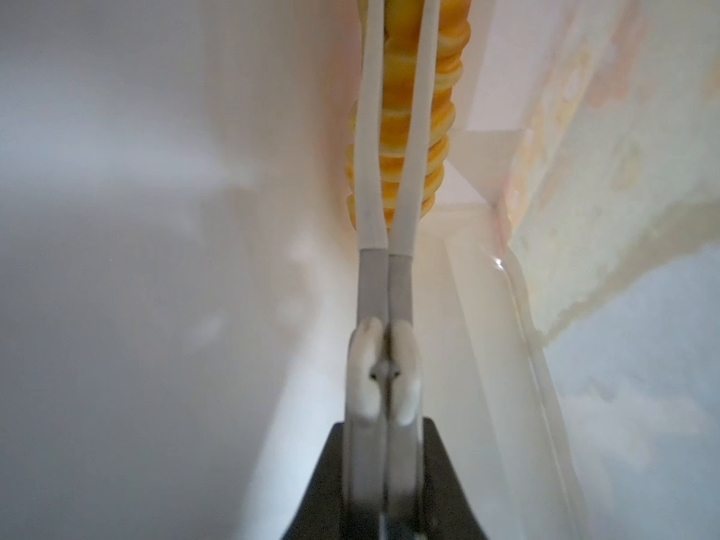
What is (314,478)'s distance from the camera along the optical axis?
0.239 ft

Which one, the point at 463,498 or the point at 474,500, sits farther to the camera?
the point at 474,500

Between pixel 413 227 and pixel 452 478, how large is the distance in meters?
0.060

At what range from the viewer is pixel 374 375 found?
0.072m

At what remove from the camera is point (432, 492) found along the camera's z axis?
7.0cm

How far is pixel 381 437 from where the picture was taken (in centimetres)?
6.9

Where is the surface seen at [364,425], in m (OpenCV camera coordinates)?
(0.001, 0.033, 0.069)

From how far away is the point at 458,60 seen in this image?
0.130 metres

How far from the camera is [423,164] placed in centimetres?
8.8

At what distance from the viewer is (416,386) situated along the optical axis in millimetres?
70

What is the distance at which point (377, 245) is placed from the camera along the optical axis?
82 mm

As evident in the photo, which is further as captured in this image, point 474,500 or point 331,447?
point 474,500

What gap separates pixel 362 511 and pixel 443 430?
23.8 cm

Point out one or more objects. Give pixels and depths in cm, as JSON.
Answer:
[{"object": "long ridged golden toy loaf", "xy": [443, 119], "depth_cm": 13.4}]

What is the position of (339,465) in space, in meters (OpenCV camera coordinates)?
(-0.005, 0.046, 0.077)

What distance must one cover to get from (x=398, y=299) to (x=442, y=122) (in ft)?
0.302
